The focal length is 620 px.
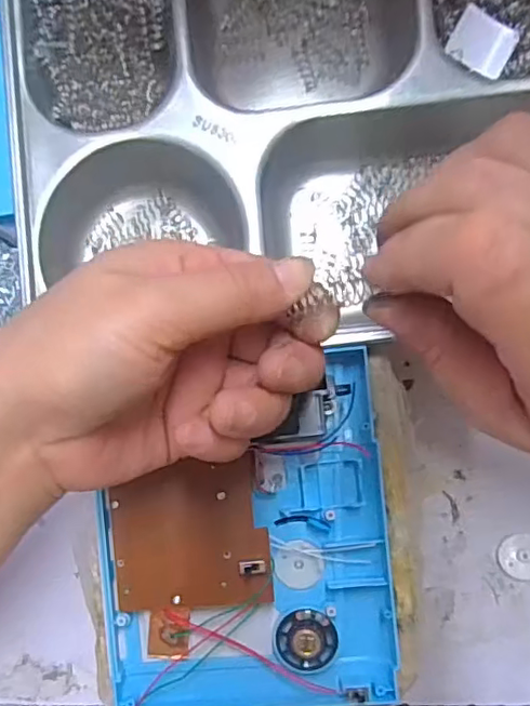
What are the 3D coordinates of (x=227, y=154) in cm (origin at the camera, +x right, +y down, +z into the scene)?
(-1.9, -8.9, 31.3)

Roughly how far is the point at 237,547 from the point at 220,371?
0.319ft

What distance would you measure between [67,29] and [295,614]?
1.015 ft

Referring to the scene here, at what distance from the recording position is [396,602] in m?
0.272

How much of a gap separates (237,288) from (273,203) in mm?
137

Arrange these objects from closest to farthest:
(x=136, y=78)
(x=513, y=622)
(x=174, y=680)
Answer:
1. (x=174, y=680)
2. (x=513, y=622)
3. (x=136, y=78)

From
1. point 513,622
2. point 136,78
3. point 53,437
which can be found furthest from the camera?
point 136,78

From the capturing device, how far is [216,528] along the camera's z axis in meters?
0.281

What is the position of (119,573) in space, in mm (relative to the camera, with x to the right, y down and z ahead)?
(-69, 105, 276)

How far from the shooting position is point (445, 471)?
325 millimetres

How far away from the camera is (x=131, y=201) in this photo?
1.111 ft

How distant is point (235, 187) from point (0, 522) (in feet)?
0.618

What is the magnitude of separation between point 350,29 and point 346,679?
32.2 cm

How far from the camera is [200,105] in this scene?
1.039ft

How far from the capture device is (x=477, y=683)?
0.305 m

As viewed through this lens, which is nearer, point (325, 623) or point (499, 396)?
point (499, 396)

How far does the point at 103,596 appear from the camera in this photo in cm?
27.4

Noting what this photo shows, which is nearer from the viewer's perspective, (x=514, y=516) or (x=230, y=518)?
(x=230, y=518)

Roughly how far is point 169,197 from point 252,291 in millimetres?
160

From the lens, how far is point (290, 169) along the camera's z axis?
32.6 cm

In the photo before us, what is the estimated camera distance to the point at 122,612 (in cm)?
27.4

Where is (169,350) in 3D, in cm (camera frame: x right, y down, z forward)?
(-3.0, 0.1, 19.1)
